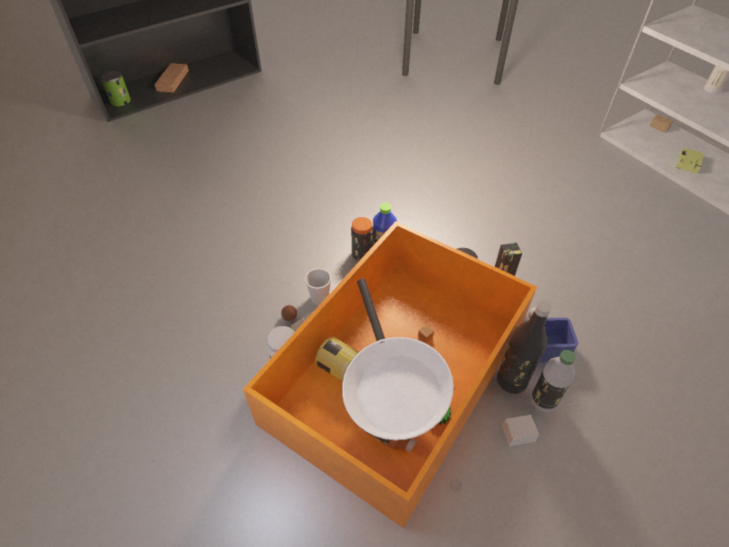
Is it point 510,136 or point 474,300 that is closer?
point 474,300

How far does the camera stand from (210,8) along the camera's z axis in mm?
1973

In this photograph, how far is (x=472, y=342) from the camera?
1.38 meters

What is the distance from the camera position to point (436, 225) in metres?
1.66

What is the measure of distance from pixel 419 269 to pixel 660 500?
769 millimetres

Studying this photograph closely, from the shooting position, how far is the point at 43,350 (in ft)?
4.47

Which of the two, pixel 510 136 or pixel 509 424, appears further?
pixel 510 136

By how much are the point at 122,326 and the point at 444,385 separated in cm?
85.4

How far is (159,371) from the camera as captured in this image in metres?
1.32

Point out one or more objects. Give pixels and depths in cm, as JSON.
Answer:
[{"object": "pan", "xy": [395, 383], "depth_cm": 120.4}, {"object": "cup", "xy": [318, 281], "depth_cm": 145.8}, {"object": "jar", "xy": [361, 237], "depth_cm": 148.2}, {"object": "ball", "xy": [289, 313], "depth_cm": 139.4}]

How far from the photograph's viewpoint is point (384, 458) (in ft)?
3.88

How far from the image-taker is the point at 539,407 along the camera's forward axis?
1.25 meters

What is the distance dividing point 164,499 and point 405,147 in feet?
4.42

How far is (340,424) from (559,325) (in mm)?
606

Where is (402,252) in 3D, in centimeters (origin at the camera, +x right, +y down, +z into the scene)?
(10.5, -5.9, 148.1)

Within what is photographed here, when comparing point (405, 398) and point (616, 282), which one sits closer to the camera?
point (405, 398)

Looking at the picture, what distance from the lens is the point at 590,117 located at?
2045mm

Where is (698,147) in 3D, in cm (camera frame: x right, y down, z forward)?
(118.5, -44.8, 189.8)
